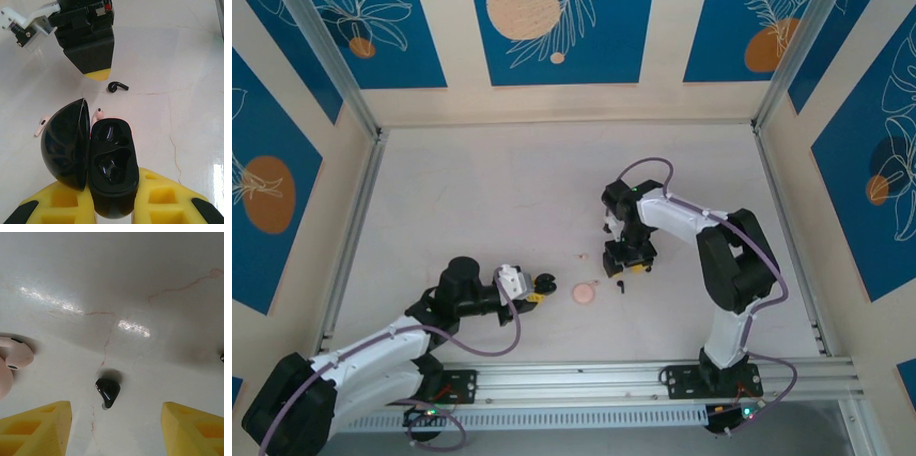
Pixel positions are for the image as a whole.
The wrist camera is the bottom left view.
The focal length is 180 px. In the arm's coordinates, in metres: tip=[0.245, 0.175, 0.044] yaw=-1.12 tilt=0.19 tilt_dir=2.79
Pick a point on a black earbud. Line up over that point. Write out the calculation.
Black earbud: at (107, 391)
Going straight down, the gripper lands at: (122, 371)
Gap right in the picture ~ -0.010 m
Gap up in the picture ~ -0.011 m
Picture right, in the arm's axes = (cos(yaw), sin(yaw)) = (cos(-1.12), sin(-1.12)) = (0.436, -0.900)
Picture up, in the arm's axes = (-sin(yaw), cos(yaw)) = (0.900, 0.436)
Move = gap right * picture right + gap up * picture up = -0.010 * (0.436, -0.900) + (-0.011) * (0.900, 0.436) = (-0.014, 0.004) m
Goal = tip + move = (0.245, 0.175) + (-0.014, 0.004) = (0.231, 0.179) m
Distance to move = sqrt((-0.014)**2 + 0.004**2) = 0.015 m
Lined up before the move (within 0.02 m)? 0.015 < 0.02, so yes
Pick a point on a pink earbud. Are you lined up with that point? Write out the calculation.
Pink earbud: at (14, 352)
Going straight down, the gripper lands at: (122, 371)
Gap right in the picture ~ -0.066 m
Gap up in the picture ~ 0.015 m
Picture right, in the arm's axes = (cos(yaw), sin(yaw)) = (cos(-1.12), sin(-1.12)) = (0.436, -0.900)
Picture up, in the arm's axes = (-sin(yaw), cos(yaw)) = (0.900, 0.436)
Move = gap right * picture right + gap up * picture up = -0.066 * (0.436, -0.900) + 0.015 * (0.900, 0.436) = (-0.015, 0.066) m
Goal = tip + move = (0.245, 0.175) + (-0.015, 0.066) = (0.230, 0.241) m
Distance to move = sqrt((-0.015)**2 + 0.066**2) = 0.068 m
Lined up (within 0.02 m)? 0.068 >= 0.02, so no
